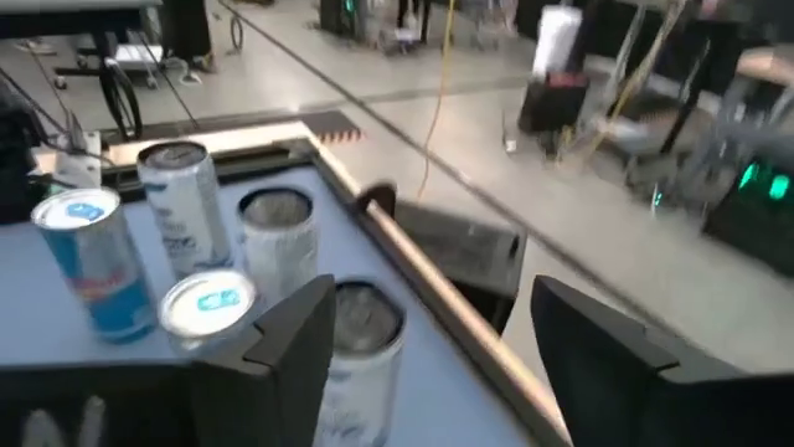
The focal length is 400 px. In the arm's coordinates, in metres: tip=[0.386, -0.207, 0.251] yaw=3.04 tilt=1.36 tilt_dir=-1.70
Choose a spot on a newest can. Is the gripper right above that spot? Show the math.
Newest can: at (207, 303)
Going straight down, the gripper lands: below the image
Offset right in the image ≈ -0.117 m
Offset up in the image ≈ 0.094 m
Image right, in the arm's axes = (cos(yaw), sin(yaw)) = (cos(3.04), sin(3.04)) = (-0.995, 0.101)
Image up, in the arm's axes = (-sin(yaw), cos(yaw)) = (-0.101, -0.995)
Move = offset right · image right + offset up · image up = -0.117 · (-0.995, 0.101) + 0.094 · (-0.101, -0.995) = (0.107, -0.105) m
New position = tip + move = (0.386, -0.207) + (0.107, -0.105) = (0.493, -0.312) m
Length of the move = √(0.107² + (-0.105)²) = 0.150 m
Lined up (within 0.02 m)? 0.150 ≥ 0.02, so no
